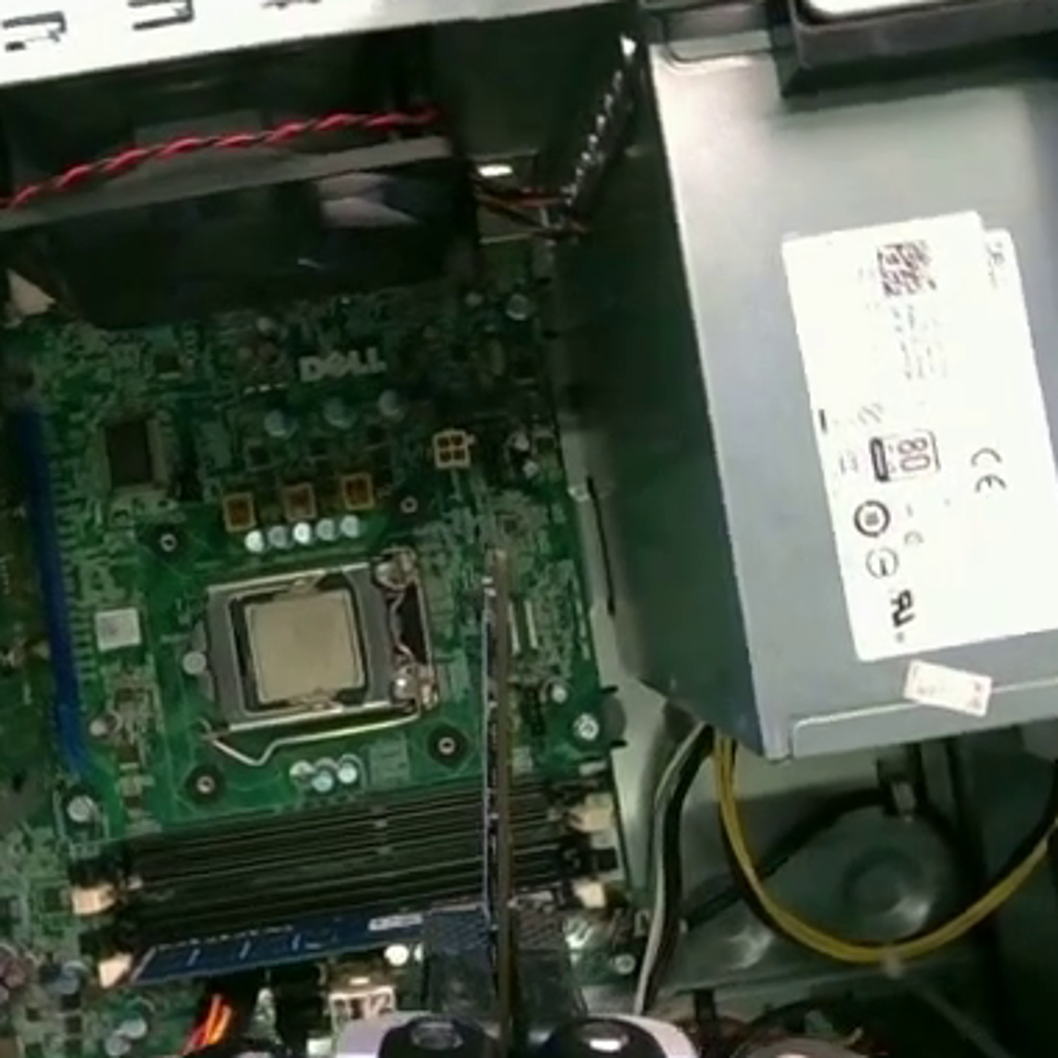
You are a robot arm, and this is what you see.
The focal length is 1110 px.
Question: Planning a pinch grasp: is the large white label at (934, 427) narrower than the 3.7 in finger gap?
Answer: yep

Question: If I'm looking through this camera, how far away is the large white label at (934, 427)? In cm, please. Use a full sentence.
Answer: Seen from the camera, the large white label at (934, 427) lies at a depth of 20 cm.

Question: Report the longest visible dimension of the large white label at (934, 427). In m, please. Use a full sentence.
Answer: The physical length of the large white label at (934, 427) comes to roughly 0.08 m.

